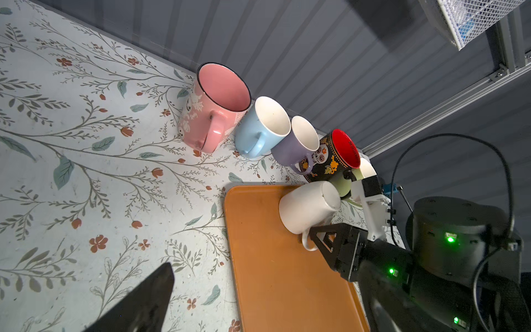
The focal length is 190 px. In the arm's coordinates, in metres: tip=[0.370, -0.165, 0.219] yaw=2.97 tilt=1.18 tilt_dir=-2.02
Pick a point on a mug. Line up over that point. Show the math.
Mug: pixel (307, 207)
Where the gripper would land: (174, 297)
Error right in the image ≈ 0.173 m
Error up in the image ≈ 0.124 m
Image right, in the arm's axes = (cos(yaw), sin(yaw)) = (cos(2.97), sin(2.97)) = (-0.985, 0.171)
Image up, in the arm's axes = (-sin(yaw), cos(yaw)) = (-0.171, -0.985)
Move = error right × image right + error up × image up = 0.173 × (-0.985, 0.171) + 0.124 × (-0.171, -0.985) = (-0.192, -0.093) m
New position = tip + move = (0.370, -0.165) + (-0.192, -0.093) = (0.178, -0.258) m
Distance to move = √((-0.192)² + (-0.093)²) = 0.213 m
Lined up before moving (within 0.02 m)? 0.213 ≥ 0.02, so no
